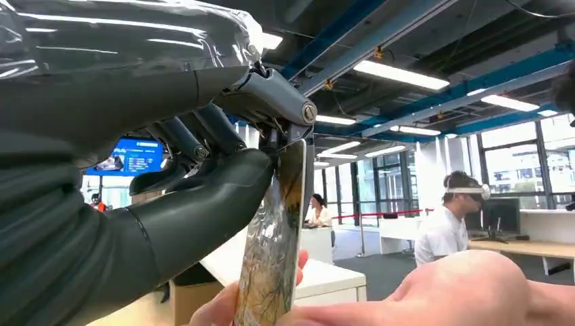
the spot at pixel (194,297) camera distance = 86.5 cm
